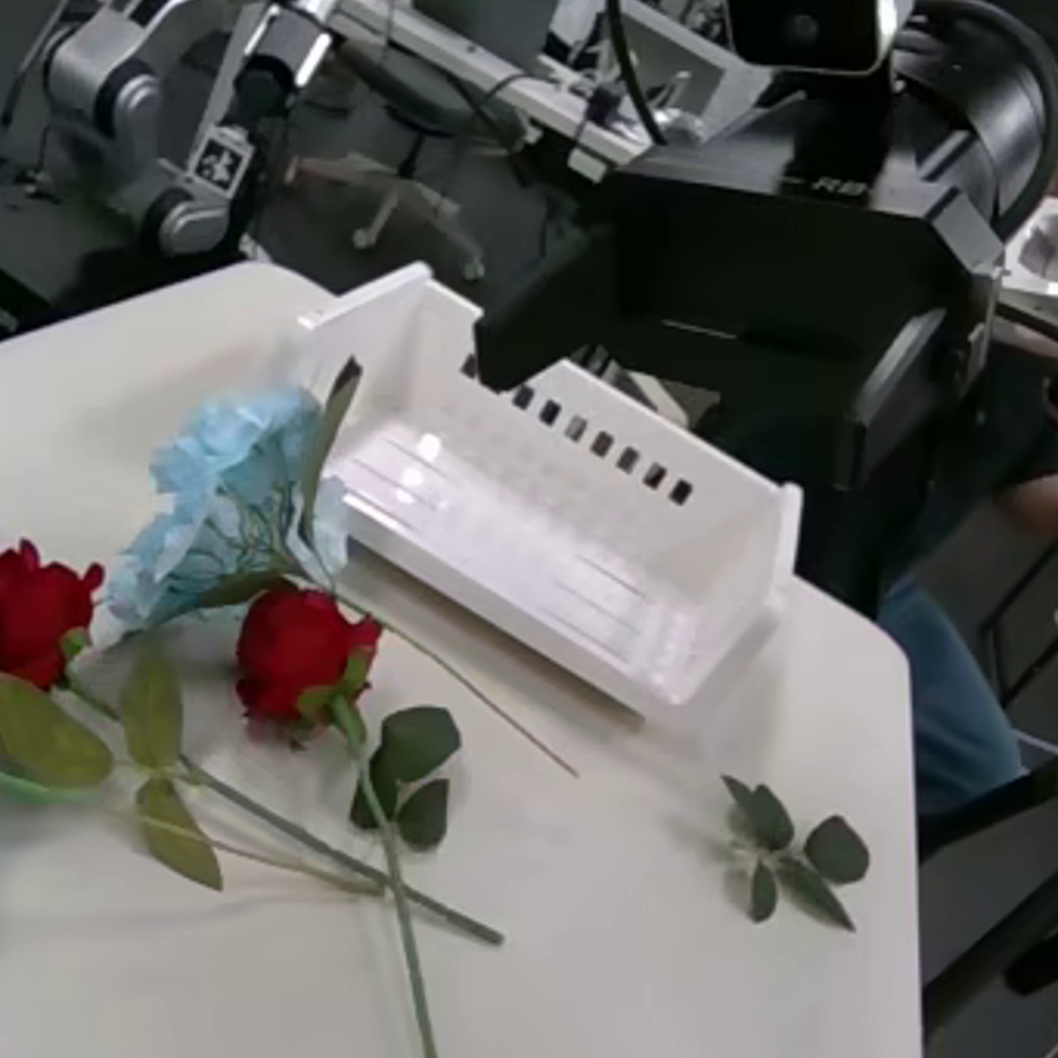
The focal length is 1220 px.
1. Give your best guess for how wide the red rose near column 290, row 643 is.
[a] 6.8 cm
[b] 12.9 cm
a
2. How much is the distance from the stem near column 345, row 718 to the red rose near column 290, row 643?
[a] 7.0 cm
[b] 4.9 cm
[c] 10.1 cm
b
